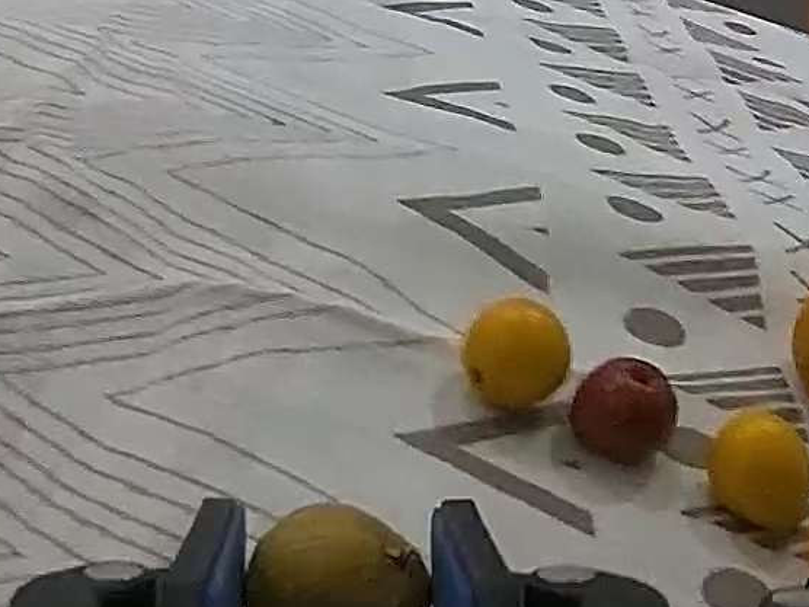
### Where in 3D space is the red apple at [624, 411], relative to the camera? Use the camera axes x right, y down, z forward and give the answer in cm.
6.2, 3.2, 23.5

